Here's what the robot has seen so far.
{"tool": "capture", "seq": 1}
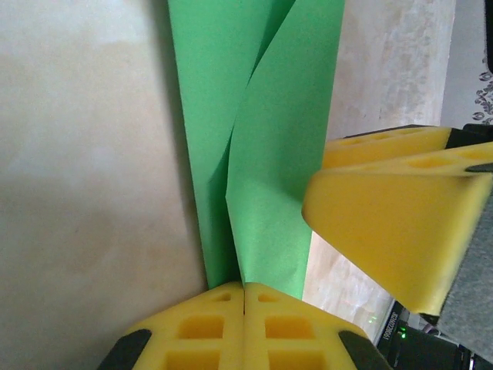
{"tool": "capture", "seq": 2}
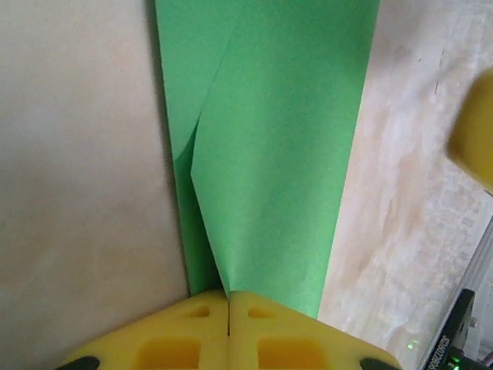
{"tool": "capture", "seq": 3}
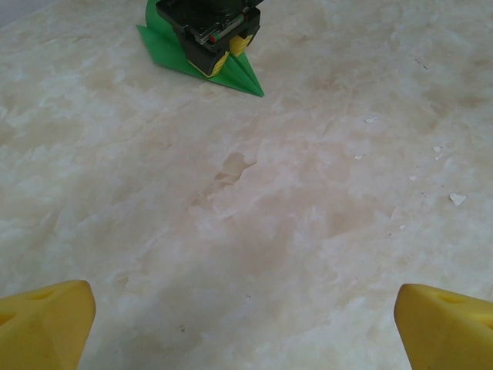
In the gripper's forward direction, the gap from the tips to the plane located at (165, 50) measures 35 centimeters.
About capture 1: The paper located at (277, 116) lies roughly 6 centimeters from the fingertips.
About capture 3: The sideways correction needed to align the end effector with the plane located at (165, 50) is 10 centimeters left.
